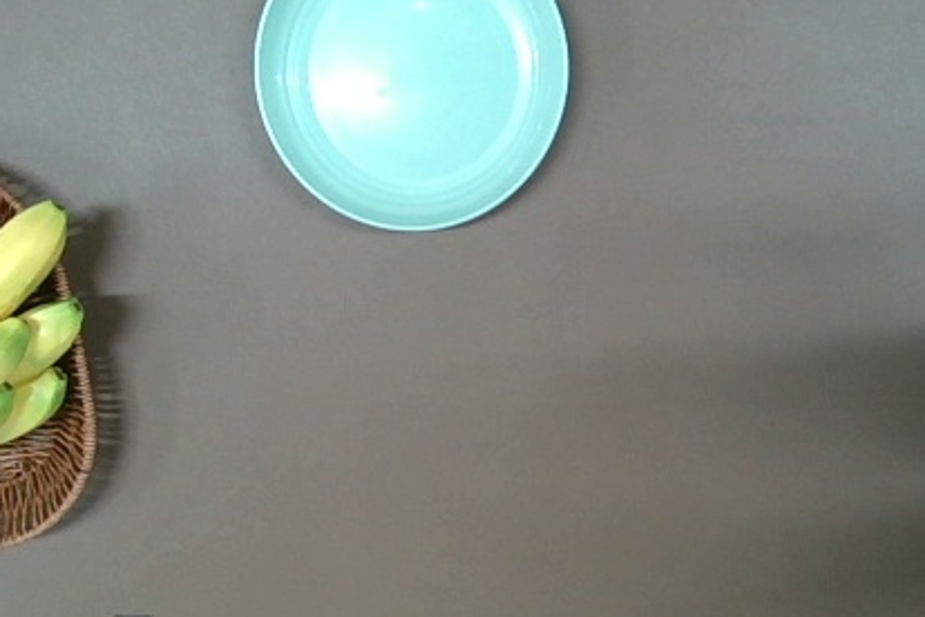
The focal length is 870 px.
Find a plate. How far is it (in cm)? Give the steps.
Pixel: (412, 52)
Edge pixels: (255, 67), (568, 67)
Span in the image = 568 - 255 = 313 px
True span ≈ 19.9 cm
Distance from the camera = focal length * true span / span in the image = 870 * 19.9 / 313 = 55.3 cm
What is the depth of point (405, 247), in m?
0.595
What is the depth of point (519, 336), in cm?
60.7
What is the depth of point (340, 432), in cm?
62.6
